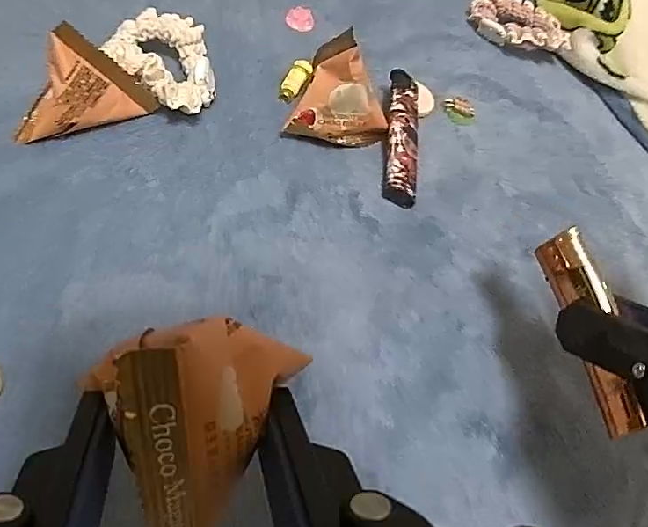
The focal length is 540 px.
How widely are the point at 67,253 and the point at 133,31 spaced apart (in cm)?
12.8

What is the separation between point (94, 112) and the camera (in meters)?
0.218

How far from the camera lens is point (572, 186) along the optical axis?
11.93 inches

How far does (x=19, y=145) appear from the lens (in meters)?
0.211

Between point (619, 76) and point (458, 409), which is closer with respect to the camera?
point (458, 409)

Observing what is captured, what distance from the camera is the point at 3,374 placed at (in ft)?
0.537

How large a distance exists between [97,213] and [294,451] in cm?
15.3

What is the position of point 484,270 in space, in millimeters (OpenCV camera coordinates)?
(77, 3, 251)

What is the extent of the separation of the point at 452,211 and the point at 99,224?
0.544ft

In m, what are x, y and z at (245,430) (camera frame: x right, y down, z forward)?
(-0.014, 0.032, 0.101)

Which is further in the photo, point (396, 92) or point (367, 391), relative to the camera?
point (396, 92)

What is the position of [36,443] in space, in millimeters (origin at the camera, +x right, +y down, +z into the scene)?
(-94, 62, 156)

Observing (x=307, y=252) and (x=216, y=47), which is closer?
(x=307, y=252)

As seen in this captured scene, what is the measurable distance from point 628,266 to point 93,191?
0.954 feet

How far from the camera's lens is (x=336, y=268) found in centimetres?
22.8

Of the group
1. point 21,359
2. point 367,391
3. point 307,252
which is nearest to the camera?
point 21,359

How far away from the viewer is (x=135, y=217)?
21.1cm

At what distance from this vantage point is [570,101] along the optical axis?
351 millimetres

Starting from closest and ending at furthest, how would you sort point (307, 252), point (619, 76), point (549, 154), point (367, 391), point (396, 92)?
point (367, 391), point (307, 252), point (396, 92), point (549, 154), point (619, 76)

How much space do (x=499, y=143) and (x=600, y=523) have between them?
0.208m

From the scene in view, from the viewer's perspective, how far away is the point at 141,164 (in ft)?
0.737

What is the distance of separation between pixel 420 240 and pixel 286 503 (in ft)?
0.586

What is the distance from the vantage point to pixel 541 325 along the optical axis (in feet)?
0.806
